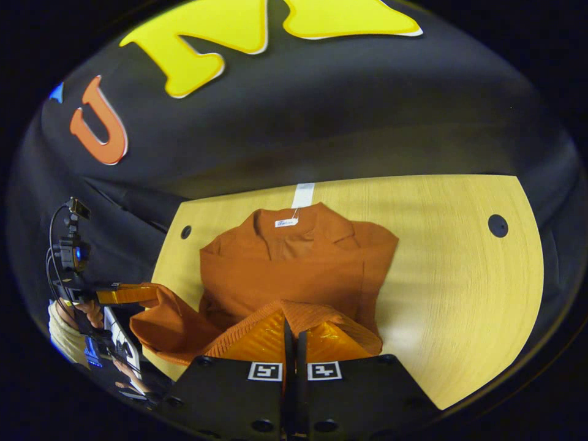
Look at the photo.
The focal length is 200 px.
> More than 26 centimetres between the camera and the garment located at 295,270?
Yes.
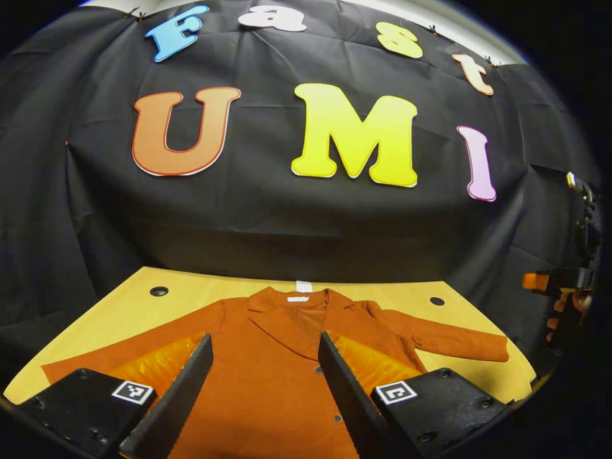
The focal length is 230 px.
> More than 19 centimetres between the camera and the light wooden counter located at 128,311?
Yes.
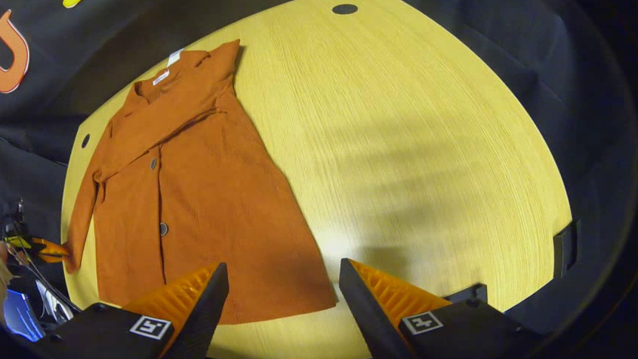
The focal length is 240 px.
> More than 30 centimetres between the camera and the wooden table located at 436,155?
No.
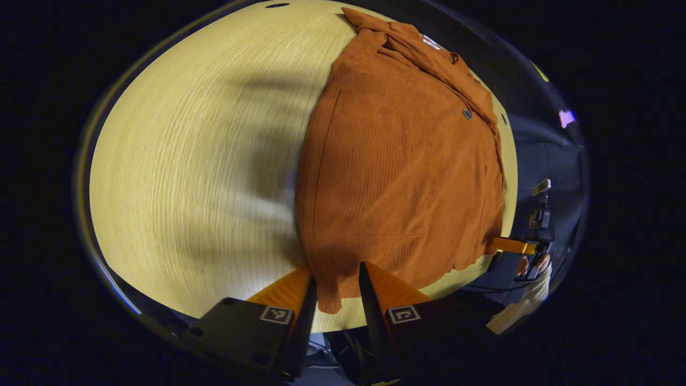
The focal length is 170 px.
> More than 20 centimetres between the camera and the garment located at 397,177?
No.
